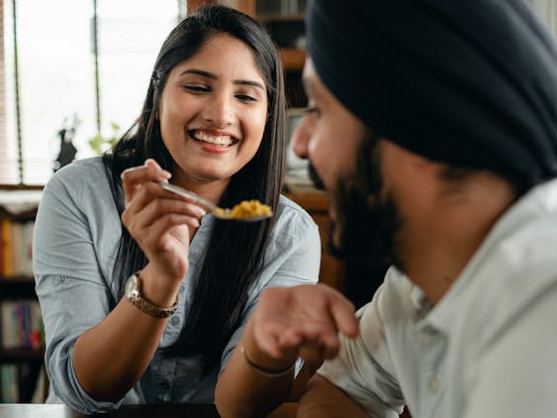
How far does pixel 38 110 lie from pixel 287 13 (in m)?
1.45

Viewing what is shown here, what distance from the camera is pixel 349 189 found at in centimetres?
81

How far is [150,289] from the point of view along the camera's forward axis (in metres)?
1.18

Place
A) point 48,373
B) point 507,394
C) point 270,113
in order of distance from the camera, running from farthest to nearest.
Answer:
point 270,113
point 48,373
point 507,394

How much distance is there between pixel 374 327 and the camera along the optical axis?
3.60 feet

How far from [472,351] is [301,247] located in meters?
0.88

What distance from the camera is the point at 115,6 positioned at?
361 cm

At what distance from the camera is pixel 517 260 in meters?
0.65

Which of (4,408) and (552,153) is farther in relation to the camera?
(4,408)

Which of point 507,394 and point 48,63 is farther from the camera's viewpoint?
point 48,63

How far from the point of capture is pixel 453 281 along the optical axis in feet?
2.71

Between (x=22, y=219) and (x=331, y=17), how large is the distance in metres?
2.75

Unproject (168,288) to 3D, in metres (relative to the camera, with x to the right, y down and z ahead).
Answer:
(-0.19, 0.14, 1.17)

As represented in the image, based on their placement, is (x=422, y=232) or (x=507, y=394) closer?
(x=507, y=394)

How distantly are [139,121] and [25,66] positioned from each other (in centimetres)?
231

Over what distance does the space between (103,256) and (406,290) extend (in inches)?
27.9

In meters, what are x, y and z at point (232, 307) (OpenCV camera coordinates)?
(-0.10, 0.21, 1.46)

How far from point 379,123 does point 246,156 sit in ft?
2.52

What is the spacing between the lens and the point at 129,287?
47.2 inches

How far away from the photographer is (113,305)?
4.77 ft

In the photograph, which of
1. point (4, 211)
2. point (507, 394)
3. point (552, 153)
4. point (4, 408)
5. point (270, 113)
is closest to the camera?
point (507, 394)

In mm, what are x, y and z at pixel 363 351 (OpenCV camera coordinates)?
(139, 233, 1111)

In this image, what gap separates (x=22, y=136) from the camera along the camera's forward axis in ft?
12.0
